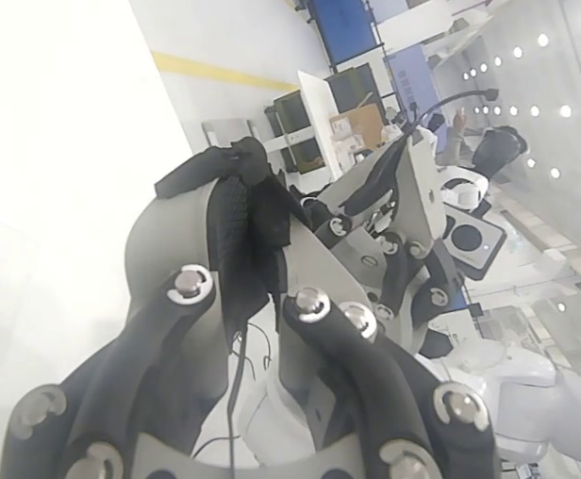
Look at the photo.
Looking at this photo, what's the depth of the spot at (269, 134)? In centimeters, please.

Estimated at 317.0 centimeters.

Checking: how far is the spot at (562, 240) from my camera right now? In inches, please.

251.3 inches from the camera.

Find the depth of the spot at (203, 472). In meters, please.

I'd estimate 0.068 meters.

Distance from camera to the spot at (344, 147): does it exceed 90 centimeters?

Yes.

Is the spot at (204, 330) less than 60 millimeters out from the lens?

No.

